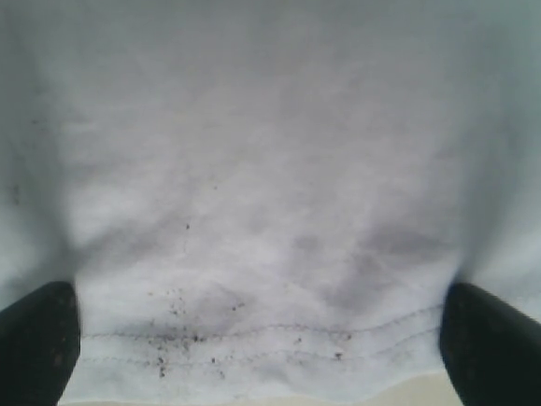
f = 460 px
Q1. Where along the depth axis is the spot at pixel <497, 134>, counting from the camera (centimetres)? Answer in a sentence.
A1. The image puts the spot at pixel <497, 134> at a depth of 10.4 centimetres.

Q2. How far does the camera sit from the spot at pixel <307, 356> (centimetres)? Answer in a sentence.
A2. The range from the camera to the spot at pixel <307, 356> is 12.3 centimetres.

Q3. Estimate the distance from the camera to the spot at pixel <186, 334>. Report lengths in centimetres. Answer in a sentence.
A3. The camera sees the spot at pixel <186, 334> at a depth of 11.9 centimetres.

Q4. Distance from the spot at pixel <78, 37> to the spot at pixel <307, 356> (centimetres)? Answer in a sentence.
A4. The real-world distance between the spot at pixel <307, 356> and the spot at pixel <78, 37> is approximately 9.4 centimetres.

Q5. camera distance: the spot at pixel <78, 37> less than the spot at pixel <182, 345>?
A5. yes

Q6. What's the 3D distance the spot at pixel <147, 126> to the spot at pixel <497, 134> (centimetres)? Answer in a sentence.
A6. The vector from the spot at pixel <147, 126> to the spot at pixel <497, 134> has a length of 7.8 centimetres.

